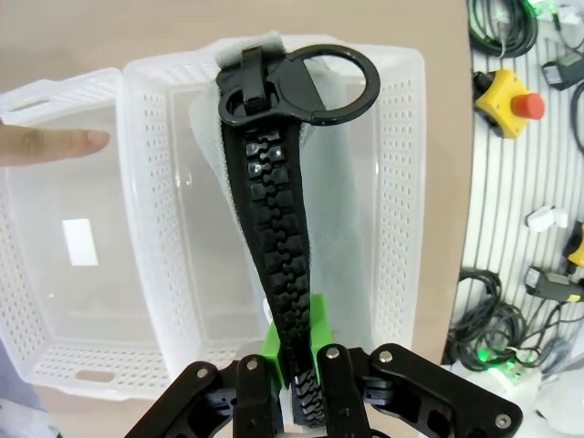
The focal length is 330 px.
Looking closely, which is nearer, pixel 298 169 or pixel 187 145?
pixel 298 169

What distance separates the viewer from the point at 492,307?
0.49 metres

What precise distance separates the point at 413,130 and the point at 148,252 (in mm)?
224

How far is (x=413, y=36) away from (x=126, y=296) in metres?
0.40

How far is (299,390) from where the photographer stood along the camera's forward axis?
0.405ft

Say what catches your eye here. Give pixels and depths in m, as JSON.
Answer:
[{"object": "black zipper", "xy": [278, 246], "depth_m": 0.115}]

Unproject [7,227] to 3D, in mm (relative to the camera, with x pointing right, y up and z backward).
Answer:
(-306, -2, -272)

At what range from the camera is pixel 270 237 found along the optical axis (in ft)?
0.38

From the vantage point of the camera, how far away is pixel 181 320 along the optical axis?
30.7 centimetres

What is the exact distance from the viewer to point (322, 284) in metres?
0.17

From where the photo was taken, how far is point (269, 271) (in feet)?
0.39

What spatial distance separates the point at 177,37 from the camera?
10.41 inches

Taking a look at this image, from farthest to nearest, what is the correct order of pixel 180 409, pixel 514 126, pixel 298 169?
1. pixel 514 126
2. pixel 298 169
3. pixel 180 409

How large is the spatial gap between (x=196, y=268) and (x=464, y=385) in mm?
269

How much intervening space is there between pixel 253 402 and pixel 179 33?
30.6 centimetres

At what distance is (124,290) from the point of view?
1.010 ft

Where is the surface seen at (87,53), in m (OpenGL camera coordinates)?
(-0.196, 0.170, -0.252)

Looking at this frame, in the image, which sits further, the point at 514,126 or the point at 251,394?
the point at 514,126
